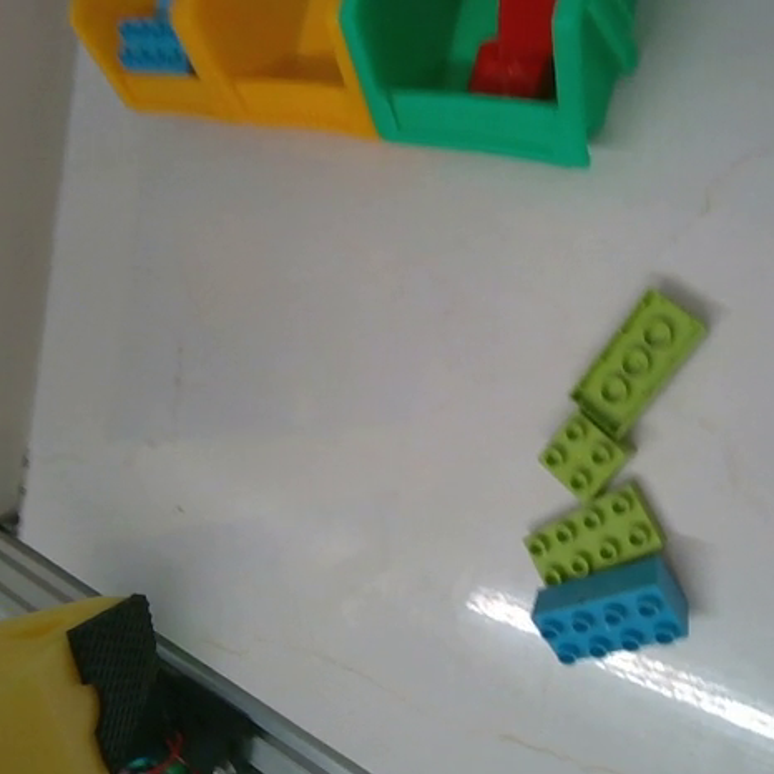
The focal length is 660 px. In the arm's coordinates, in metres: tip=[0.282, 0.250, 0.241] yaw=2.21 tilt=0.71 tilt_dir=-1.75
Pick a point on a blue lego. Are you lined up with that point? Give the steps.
Blue lego: pixel (625, 607)
Spot straight below the gripper: (725, 488)
Gap right in the image ~ -0.037 m
Gap up in the image ~ -0.051 m
Image right, in the arm's axes = (cos(yaw), sin(yaw)) = (cos(2.21), sin(2.21)) = (-0.597, 0.803)
Image up, in the arm's axes = (-sin(yaw), cos(yaw)) = (-0.803, -0.597)
Move = gap right * image right + gap up * image up = -0.037 * (-0.597, 0.803) + (-0.051) * (-0.803, -0.597) = (0.063, 0.001) m
Goal = tip + move = (0.282, 0.250) + (0.063, 0.001) = (0.345, 0.251) m
Distance to move = sqrt(0.063**2 + 0.001**2) = 0.063 m
Lined up (within 0.02 m)? 0.063 >= 0.02, so no
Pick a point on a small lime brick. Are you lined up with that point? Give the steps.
Small lime brick: pixel (615, 530)
Spot straight below the gripper: (725, 488)
Gap right in the image ~ -0.047 m
Gap up in the image ~ -0.021 m
Image right, in the arm's axes = (cos(yaw), sin(yaw)) = (cos(2.21), sin(2.21)) = (-0.597, 0.803)
Image up, in the arm's axes = (-sin(yaw), cos(yaw)) = (-0.803, -0.597)
Move = gap right * image right + gap up * image up = -0.047 * (-0.597, 0.803) + (-0.021) * (-0.803, -0.597) = (0.045, -0.025) m
Goal = tip + move = (0.282, 0.250) + (0.045, -0.025) = (0.327, 0.225) m
Distance to move = sqrt(0.045**2 + (-0.025)**2) = 0.051 m
Lined up (within 0.02 m)? 0.051 >= 0.02, so no
